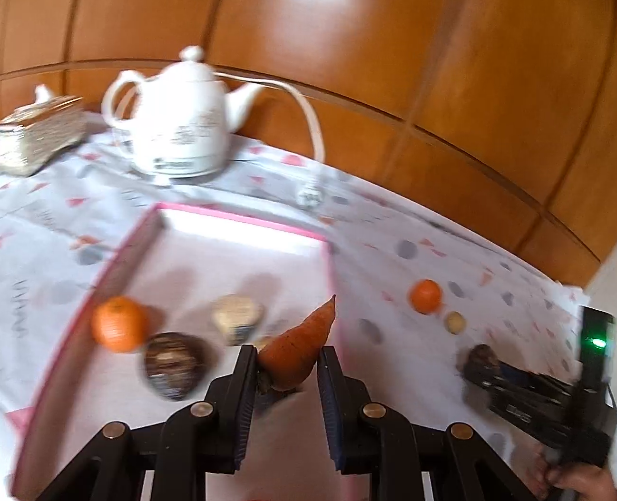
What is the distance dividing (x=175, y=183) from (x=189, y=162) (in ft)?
0.123

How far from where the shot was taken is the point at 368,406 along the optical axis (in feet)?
0.247

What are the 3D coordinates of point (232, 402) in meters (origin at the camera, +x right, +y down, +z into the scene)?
(-0.022, 0.045, 0.077)

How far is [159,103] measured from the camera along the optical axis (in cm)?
30.8

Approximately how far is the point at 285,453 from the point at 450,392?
0.177 meters

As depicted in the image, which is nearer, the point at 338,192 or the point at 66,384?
the point at 66,384

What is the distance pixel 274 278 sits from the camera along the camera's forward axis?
0.278 m

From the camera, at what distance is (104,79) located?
1.427 feet

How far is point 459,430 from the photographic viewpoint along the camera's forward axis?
6.2cm

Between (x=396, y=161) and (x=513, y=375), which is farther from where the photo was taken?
(x=396, y=161)

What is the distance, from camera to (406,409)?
0.679 ft

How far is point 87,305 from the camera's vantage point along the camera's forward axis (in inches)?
6.25

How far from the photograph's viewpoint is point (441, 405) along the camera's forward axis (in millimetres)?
222

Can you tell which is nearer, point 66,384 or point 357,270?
point 66,384

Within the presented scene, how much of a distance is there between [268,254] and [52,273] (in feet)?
0.733

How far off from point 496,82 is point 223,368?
0.600 meters

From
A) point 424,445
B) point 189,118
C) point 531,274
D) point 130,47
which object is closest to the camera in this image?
point 424,445

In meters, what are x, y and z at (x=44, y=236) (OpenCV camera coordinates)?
(-0.285, -0.024, 0.223)

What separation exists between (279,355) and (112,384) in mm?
131

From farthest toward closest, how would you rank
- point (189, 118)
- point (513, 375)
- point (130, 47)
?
point (130, 47)
point (189, 118)
point (513, 375)

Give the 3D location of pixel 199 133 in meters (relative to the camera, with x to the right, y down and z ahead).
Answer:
(-0.140, -0.157, 0.344)

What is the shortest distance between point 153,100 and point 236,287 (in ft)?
0.905

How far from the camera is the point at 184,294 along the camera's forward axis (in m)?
0.228
